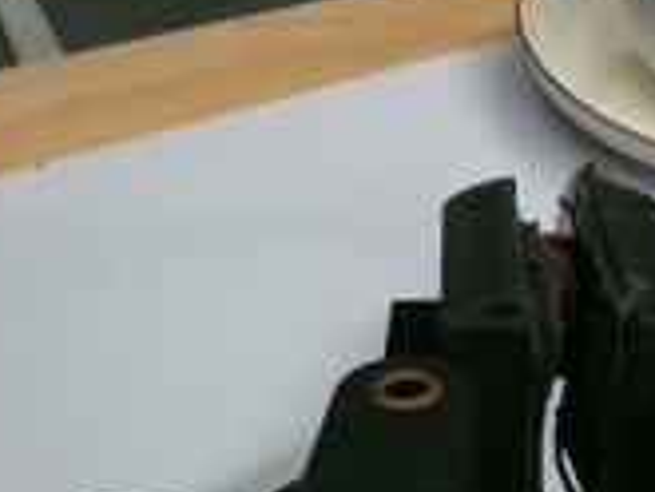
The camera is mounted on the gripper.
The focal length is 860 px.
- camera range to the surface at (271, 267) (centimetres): 30.6
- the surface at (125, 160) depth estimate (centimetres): 34.6
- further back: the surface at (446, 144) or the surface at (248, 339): surface at (446, 144)
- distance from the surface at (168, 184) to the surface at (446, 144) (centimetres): 11.2
